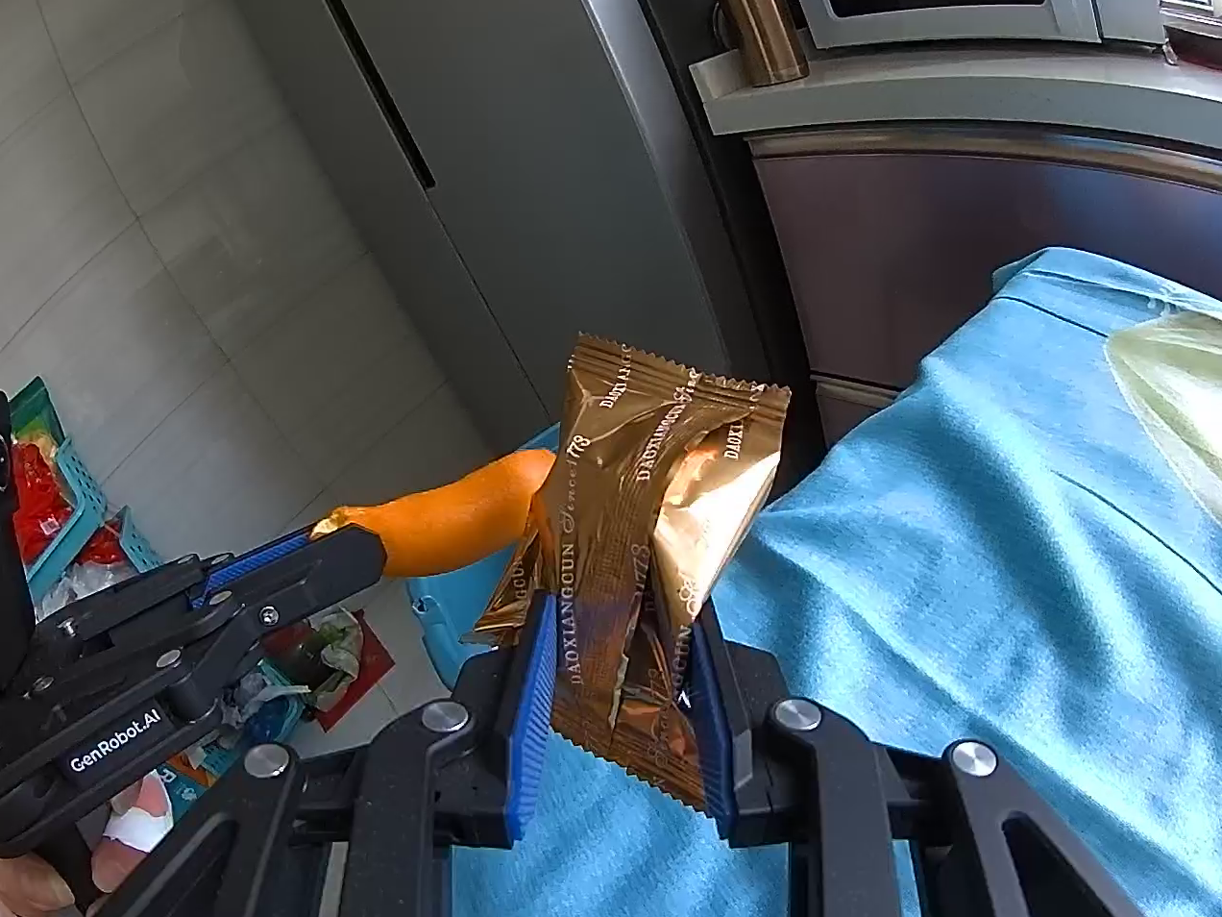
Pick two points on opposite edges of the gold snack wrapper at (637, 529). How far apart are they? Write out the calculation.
Actual size ≈ 9.3 cm
Endpoints: (579, 744), (682, 366)
Size in pixels = √((682 − 579)² + (744 − 366)²) = 392 px
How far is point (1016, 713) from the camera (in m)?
0.125
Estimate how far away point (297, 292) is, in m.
1.163
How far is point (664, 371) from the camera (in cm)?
14.5
